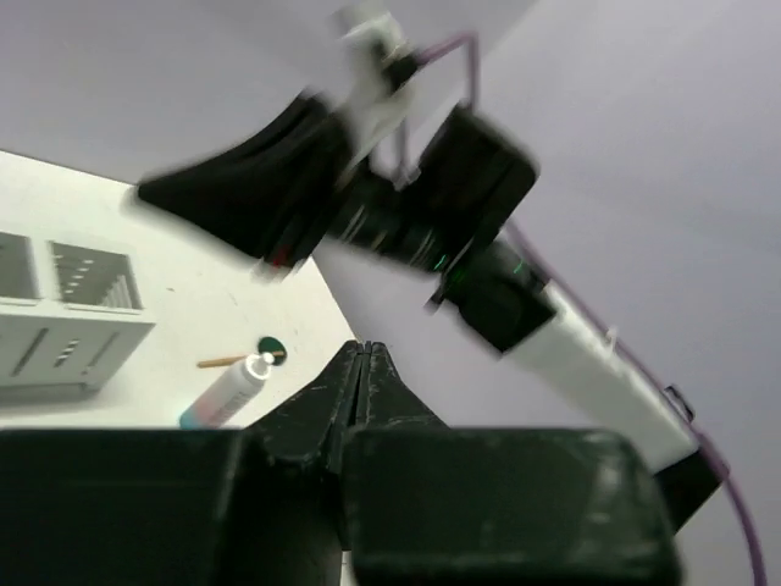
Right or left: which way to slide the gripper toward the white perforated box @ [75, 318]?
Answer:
Left, I think.
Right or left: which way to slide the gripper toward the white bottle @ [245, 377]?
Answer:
Left, I think.
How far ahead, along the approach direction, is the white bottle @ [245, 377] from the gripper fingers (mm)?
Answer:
Around 182 millimetres to go.
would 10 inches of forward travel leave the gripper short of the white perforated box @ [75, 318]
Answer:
nope
